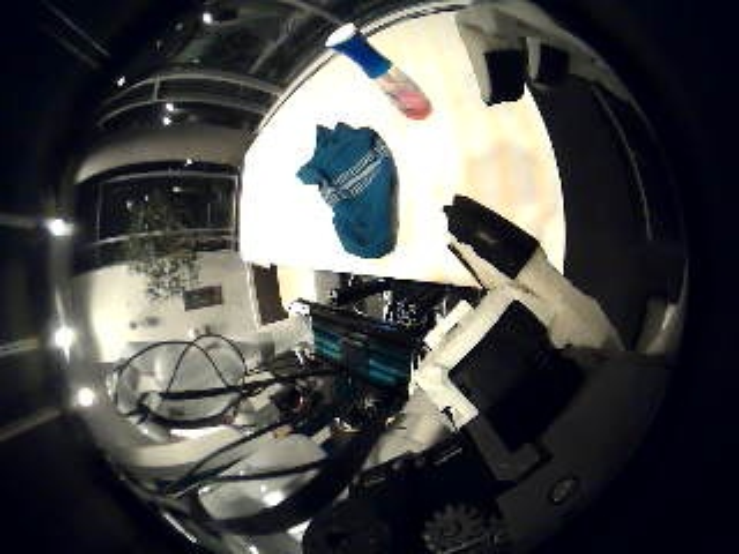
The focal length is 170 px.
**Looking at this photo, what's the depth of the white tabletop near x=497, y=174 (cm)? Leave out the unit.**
23.6

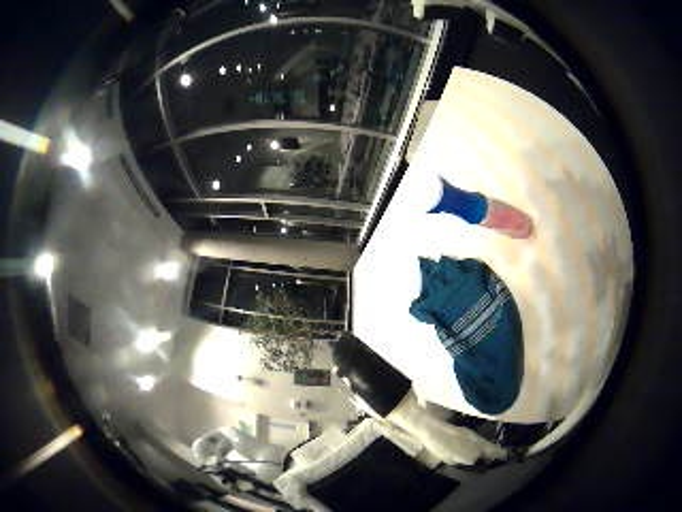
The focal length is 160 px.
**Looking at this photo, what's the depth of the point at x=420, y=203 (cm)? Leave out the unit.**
61.5

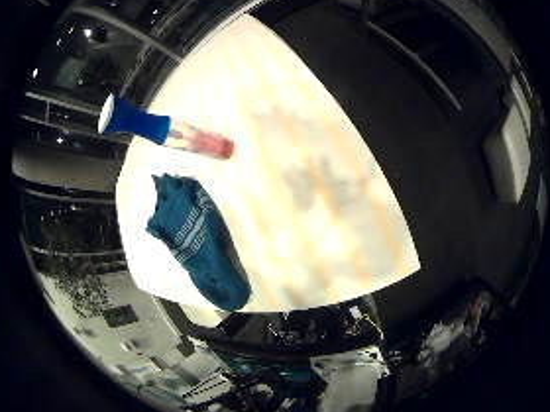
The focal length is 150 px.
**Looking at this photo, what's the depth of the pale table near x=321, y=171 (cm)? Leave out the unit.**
23.7

